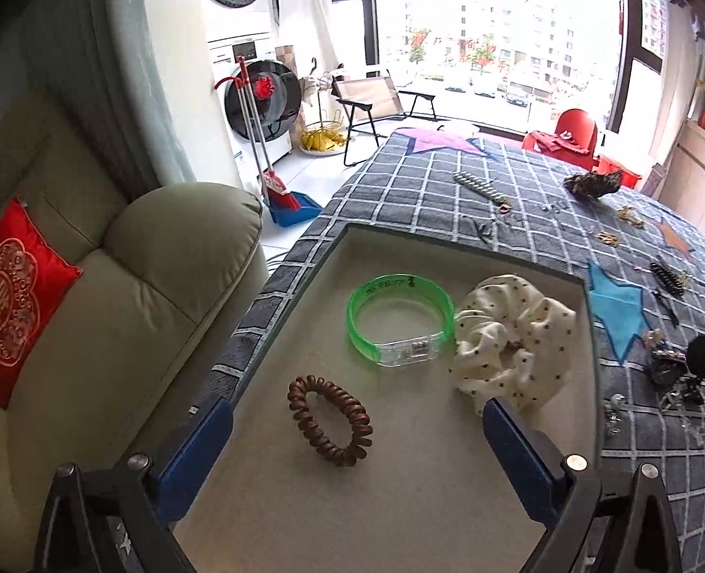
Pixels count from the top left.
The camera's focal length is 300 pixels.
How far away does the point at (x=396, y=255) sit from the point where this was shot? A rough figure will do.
Around 0.25 meters
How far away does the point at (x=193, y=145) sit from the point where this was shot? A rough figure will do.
Around 0.78 meters
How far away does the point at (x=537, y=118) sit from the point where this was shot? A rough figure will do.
Around 1.56 meters
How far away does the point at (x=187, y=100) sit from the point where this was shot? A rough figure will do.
Around 0.70 meters
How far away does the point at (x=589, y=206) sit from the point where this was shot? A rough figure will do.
Around 0.34 meters
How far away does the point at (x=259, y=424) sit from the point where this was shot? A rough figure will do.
Around 0.16 meters
